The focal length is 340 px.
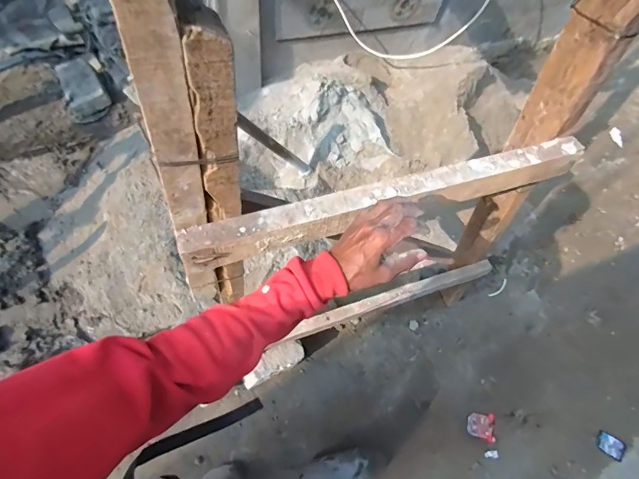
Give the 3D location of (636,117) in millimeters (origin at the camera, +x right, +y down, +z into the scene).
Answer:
(1858, -716, 1998)

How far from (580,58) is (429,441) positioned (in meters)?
1.217

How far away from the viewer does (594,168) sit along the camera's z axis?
1.801 meters

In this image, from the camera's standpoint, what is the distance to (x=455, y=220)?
1.463m

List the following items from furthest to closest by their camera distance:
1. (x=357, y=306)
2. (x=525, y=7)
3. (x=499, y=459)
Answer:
(x=525, y=7) > (x=499, y=459) > (x=357, y=306)

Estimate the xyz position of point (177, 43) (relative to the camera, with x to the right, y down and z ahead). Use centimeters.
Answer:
(-12.7, -17.6, 30.5)

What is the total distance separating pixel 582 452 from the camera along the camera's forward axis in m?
1.254

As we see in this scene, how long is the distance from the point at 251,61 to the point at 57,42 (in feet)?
2.800

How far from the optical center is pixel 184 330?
1.149 ft

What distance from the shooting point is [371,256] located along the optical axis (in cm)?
39.6

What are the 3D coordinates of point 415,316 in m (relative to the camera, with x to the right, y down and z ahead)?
(0.390, 0.313, 1.383)

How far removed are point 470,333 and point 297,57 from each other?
1406 millimetres

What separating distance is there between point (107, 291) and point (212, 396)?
3.753ft

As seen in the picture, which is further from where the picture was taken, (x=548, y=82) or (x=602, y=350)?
(x=602, y=350)

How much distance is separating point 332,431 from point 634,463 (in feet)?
3.553

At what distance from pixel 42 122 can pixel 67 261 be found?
609mm

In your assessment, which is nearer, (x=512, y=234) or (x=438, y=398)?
(x=438, y=398)

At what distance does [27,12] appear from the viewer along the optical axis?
158.6 centimetres

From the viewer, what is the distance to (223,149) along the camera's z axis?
0.413 m

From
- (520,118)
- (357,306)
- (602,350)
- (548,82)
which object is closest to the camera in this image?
(548,82)

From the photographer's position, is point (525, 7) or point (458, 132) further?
point (525, 7)

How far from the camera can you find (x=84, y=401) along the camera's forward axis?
0.260 metres

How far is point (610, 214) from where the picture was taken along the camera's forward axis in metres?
1.703
